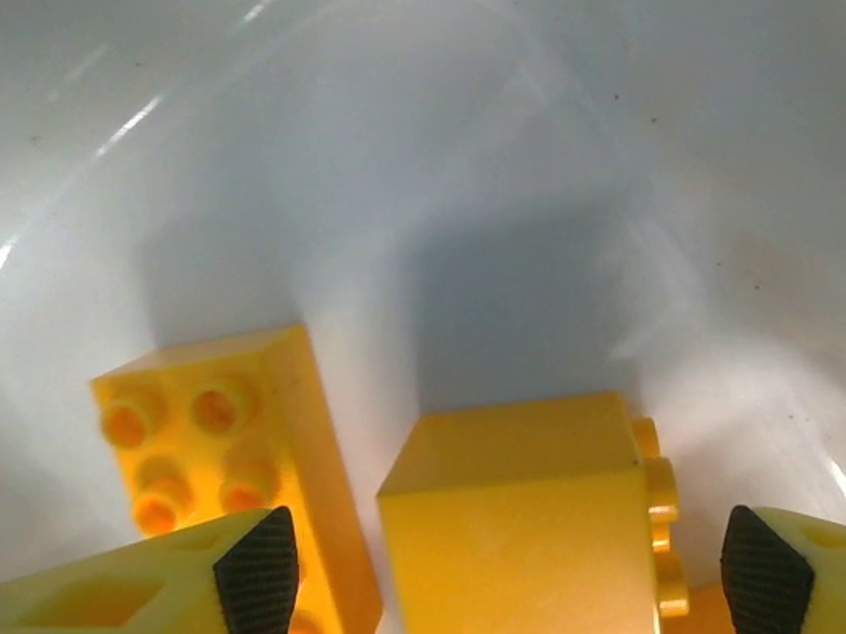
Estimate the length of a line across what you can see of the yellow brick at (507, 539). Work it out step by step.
Real span ≈ 4.2 cm
Opposite edges: (389, 552), (672, 522)
Apparent span = √((672 − 389)² + (552 − 522)²) = 285 px
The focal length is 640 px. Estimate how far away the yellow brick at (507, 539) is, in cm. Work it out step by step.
Depth = focal length × real span ÷ apparent span = 640 × 4.2 ÷ 285 = 9.4 cm
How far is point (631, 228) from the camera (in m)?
0.11
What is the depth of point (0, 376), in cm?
12.0
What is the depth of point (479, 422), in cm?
11.3
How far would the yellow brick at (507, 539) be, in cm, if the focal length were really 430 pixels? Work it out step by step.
Depth = focal length × real span ÷ apparent span = 430 × 4.2 ÷ 285 = 6.3 cm
